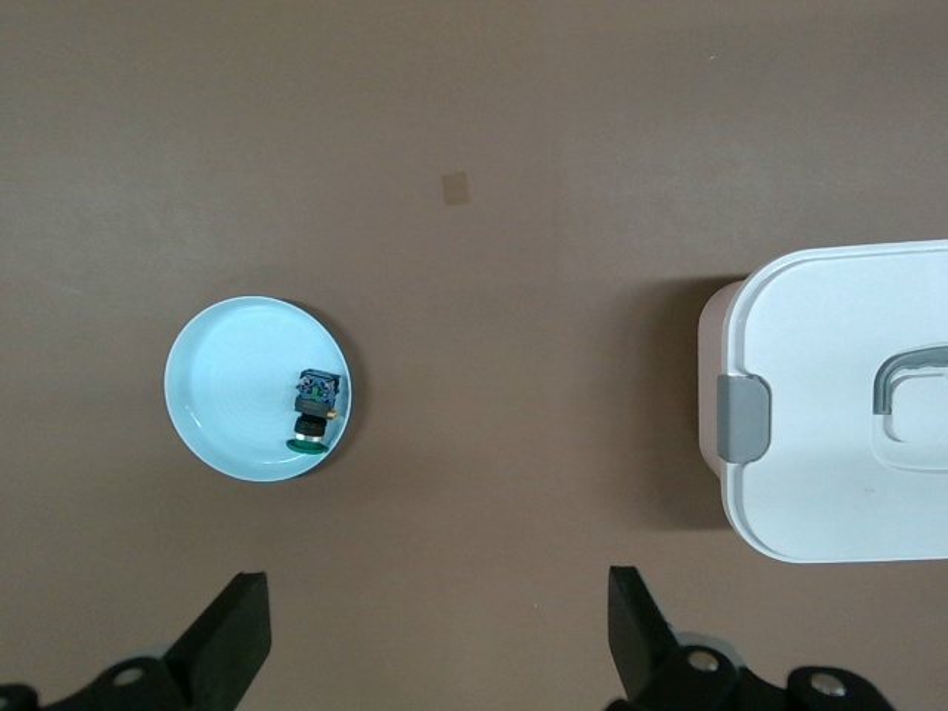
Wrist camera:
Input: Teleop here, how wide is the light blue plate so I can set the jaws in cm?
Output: 18.4
